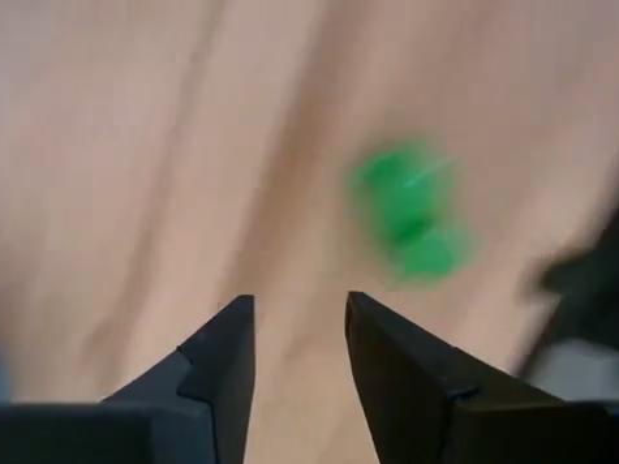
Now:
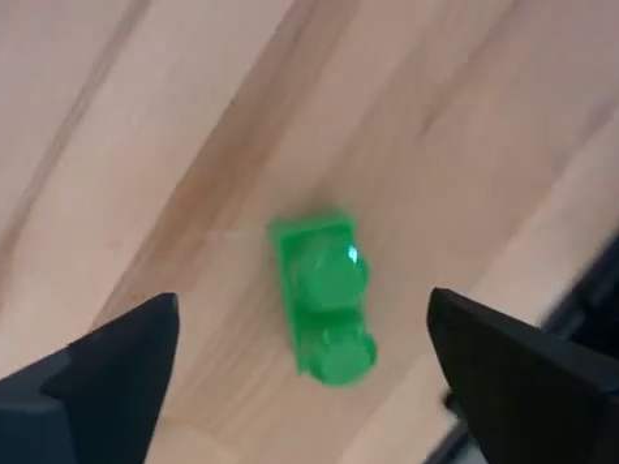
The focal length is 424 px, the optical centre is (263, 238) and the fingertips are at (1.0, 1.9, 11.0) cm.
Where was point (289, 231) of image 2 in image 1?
[364, 167]
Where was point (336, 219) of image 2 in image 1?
[401, 148]
